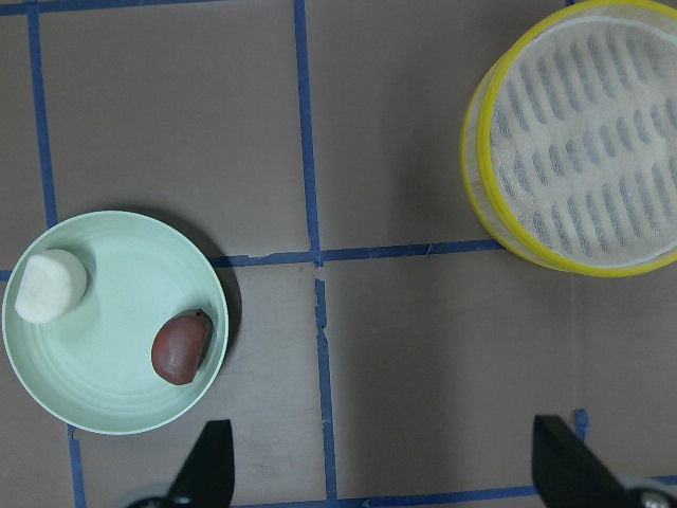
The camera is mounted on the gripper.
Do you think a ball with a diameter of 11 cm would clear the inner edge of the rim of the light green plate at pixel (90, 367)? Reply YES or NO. YES
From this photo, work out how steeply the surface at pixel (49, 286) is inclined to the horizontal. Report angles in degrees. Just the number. 14
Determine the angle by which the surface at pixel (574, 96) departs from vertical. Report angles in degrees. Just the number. 90
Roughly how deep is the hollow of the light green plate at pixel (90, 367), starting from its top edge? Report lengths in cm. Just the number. 2
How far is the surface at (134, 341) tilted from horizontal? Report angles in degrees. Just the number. 1
